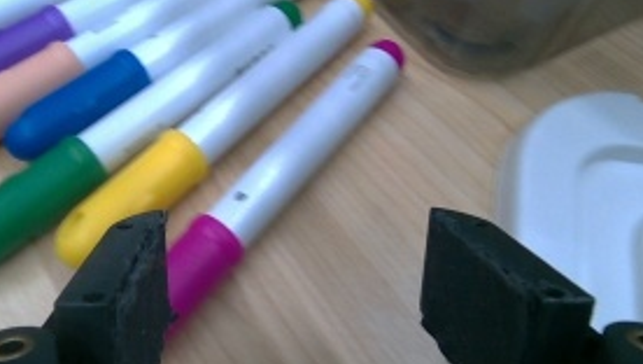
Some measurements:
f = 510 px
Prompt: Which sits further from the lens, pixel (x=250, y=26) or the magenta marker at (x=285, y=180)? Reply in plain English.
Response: Seen from the camera, of the magenta marker at (x=285, y=180) and pixel (x=250, y=26) the further one is pixel (x=250, y=26).

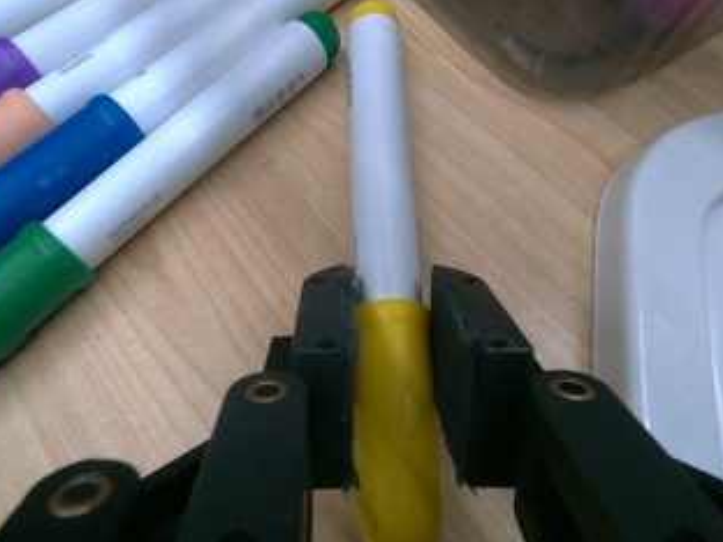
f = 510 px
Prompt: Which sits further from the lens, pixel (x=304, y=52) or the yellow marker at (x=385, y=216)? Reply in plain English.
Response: Seen from the camera, of the yellow marker at (x=385, y=216) and pixel (x=304, y=52) the further one is pixel (x=304, y=52).

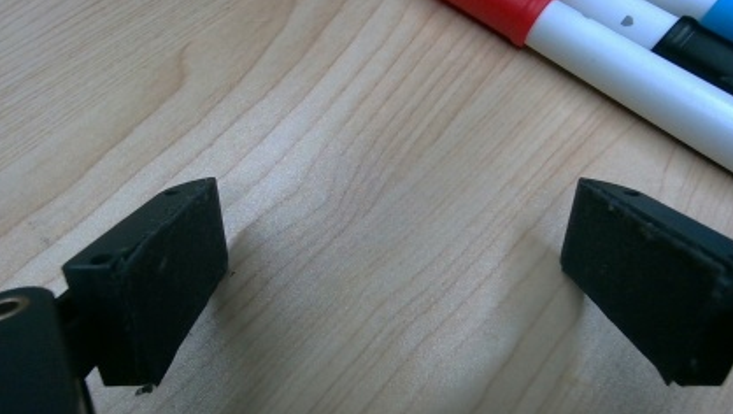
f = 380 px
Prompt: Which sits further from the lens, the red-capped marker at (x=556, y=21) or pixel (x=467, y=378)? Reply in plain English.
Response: Seen from the camera, of pixel (x=467, y=378) and the red-capped marker at (x=556, y=21) the further one is the red-capped marker at (x=556, y=21).

